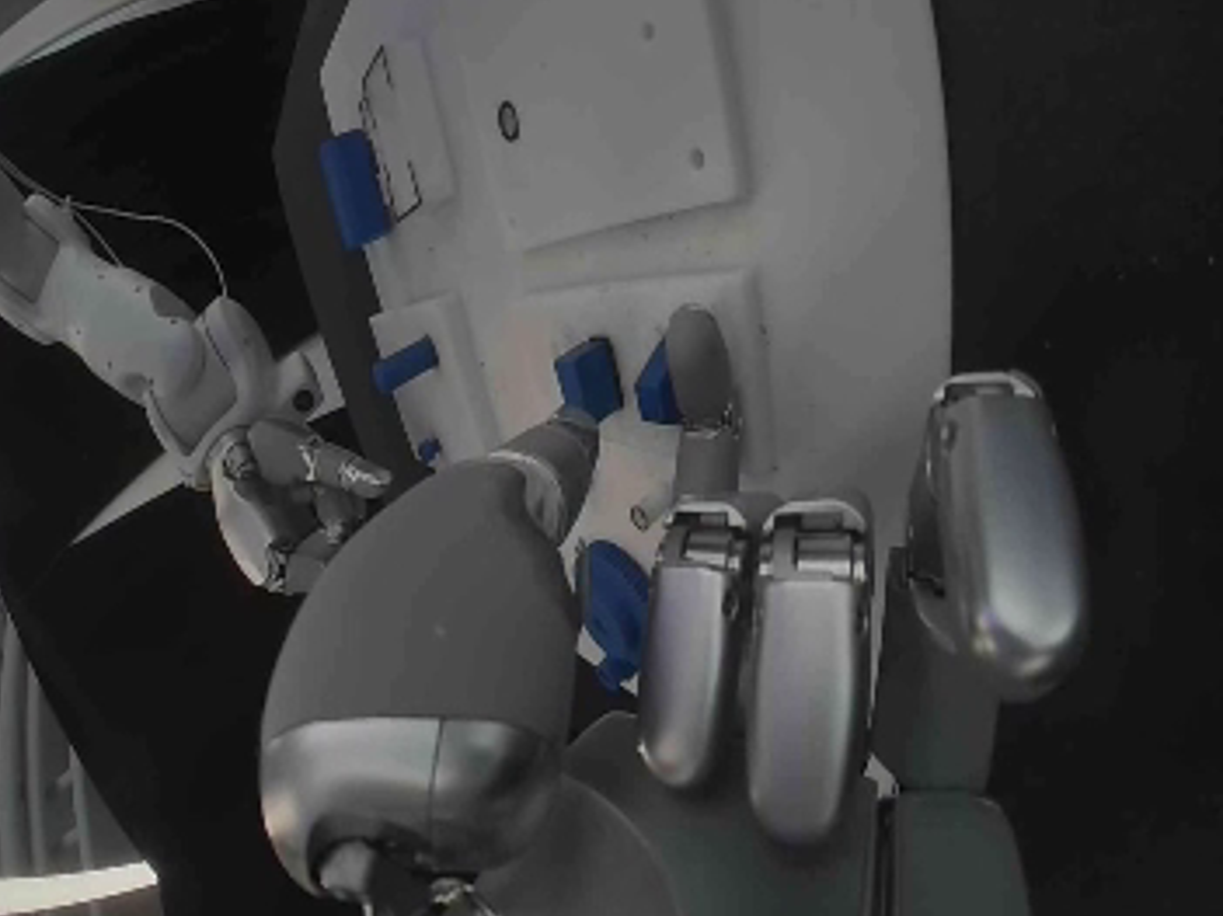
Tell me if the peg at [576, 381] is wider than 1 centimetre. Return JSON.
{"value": true}
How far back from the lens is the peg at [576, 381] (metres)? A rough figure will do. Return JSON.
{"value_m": 0.15}
